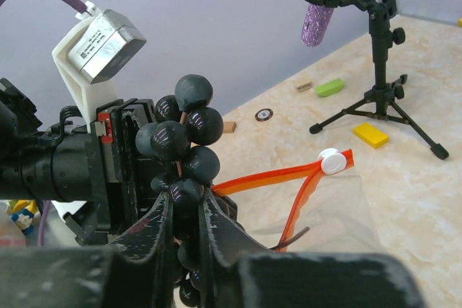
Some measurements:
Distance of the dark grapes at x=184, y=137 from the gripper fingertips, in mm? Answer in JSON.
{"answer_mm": 32}
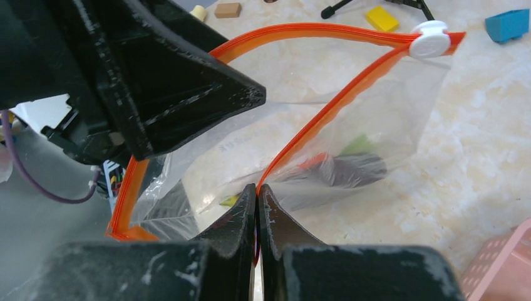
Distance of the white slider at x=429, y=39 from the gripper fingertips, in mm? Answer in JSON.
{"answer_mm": 109}
